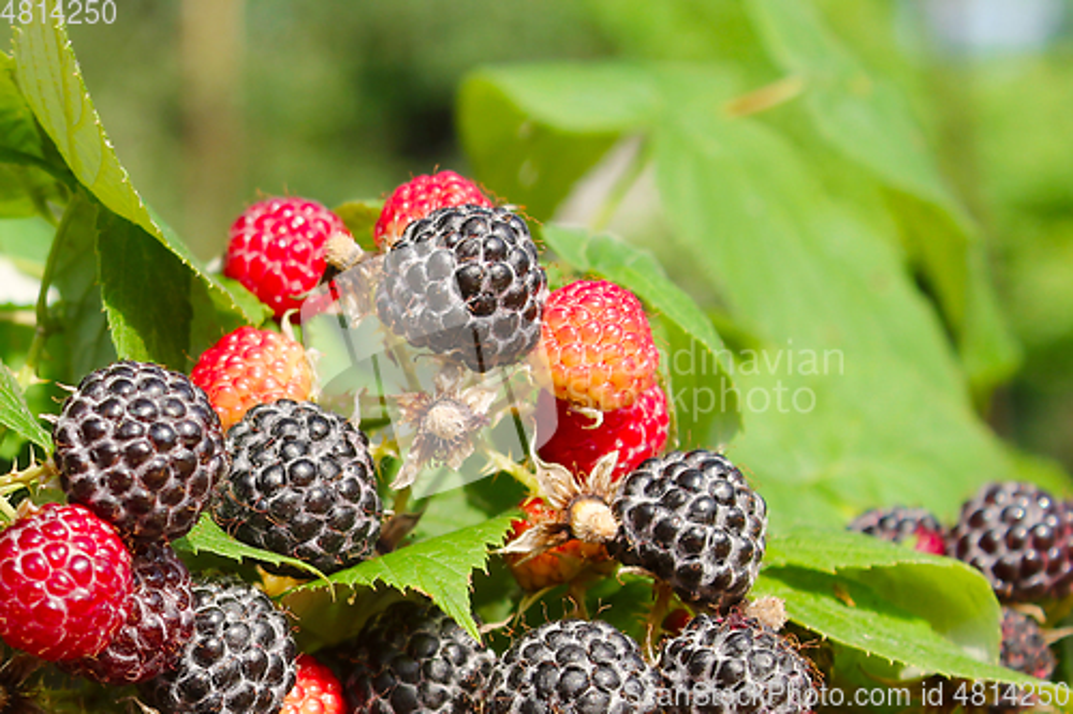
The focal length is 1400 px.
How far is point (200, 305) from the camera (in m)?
0.145
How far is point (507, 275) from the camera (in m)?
0.124
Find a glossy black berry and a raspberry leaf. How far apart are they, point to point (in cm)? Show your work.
Glossy black berry: at (140, 449), depth ~ 11.1 cm
Raspberry leaf: at (110, 183), depth ~ 13.0 cm
Offset across the image ~ 2.5 cm
Depth offset = 13.0 - 11.1 = 1.9 cm
Total distance = sqrt(offset across the image**2 + depth offset**2) = sqrt(2.5**2 + 1.9**2) = 3.1 cm
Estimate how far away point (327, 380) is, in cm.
13.8
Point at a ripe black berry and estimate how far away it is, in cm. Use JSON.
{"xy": [301, 485], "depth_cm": 12.1}
